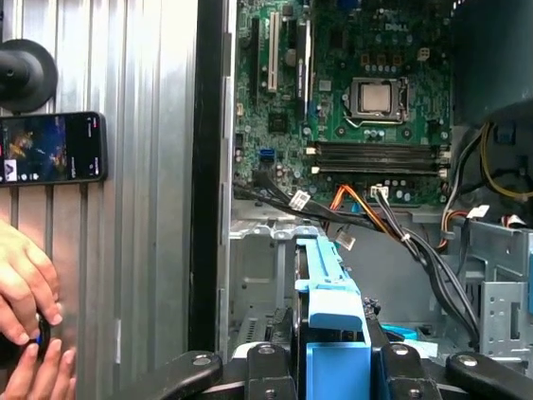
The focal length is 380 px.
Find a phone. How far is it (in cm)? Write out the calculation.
Location: (47, 149)
Opposite edges: (50, 113), (54, 183)
Apparent size = sqrt((54 - 50)^2 + (183 - 113)^2) = 70 px
True size: about 7.9 cm
Depth = focal length * true size / apparent size = 380 * 7.9 / 70 = 42.9 cm
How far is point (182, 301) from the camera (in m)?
0.43
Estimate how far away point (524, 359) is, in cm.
28.1
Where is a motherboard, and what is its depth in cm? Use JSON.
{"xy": [344, 84], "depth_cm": 42.2}
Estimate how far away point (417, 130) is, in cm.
42.4
